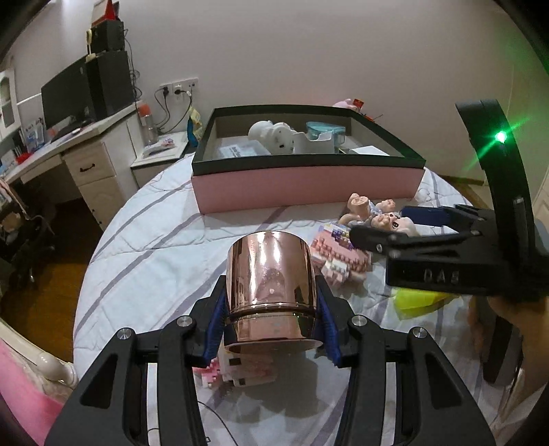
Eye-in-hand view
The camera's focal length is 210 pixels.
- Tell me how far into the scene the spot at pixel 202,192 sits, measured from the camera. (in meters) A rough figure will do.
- 0.20 meters.
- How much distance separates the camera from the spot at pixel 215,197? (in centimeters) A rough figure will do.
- 21 centimeters.
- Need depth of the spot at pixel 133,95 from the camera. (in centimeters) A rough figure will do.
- 89 centimeters.
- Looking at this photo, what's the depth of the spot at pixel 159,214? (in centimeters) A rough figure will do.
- 21 centimeters.
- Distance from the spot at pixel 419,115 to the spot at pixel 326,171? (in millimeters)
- 1786 millimeters.
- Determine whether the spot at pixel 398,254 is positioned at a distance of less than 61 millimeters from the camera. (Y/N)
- N.
